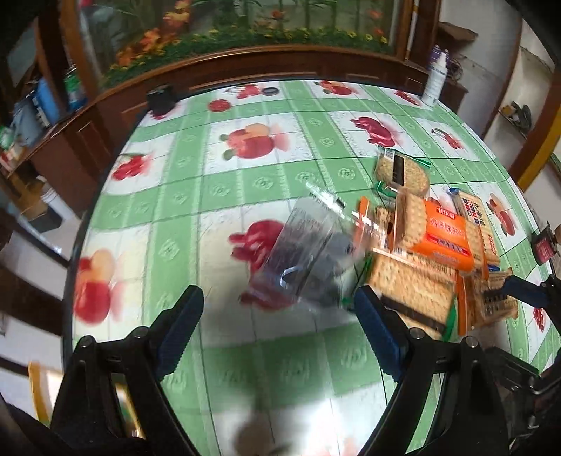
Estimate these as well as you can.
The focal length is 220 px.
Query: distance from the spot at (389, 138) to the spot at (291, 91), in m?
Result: 0.219 m
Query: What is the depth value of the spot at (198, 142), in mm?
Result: 285 mm
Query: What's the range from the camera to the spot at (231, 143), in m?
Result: 0.279 m
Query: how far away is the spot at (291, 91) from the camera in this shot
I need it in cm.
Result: 37.4 cm
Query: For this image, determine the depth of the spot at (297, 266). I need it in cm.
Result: 14.8 cm
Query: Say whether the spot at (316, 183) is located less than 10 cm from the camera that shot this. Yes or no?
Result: no
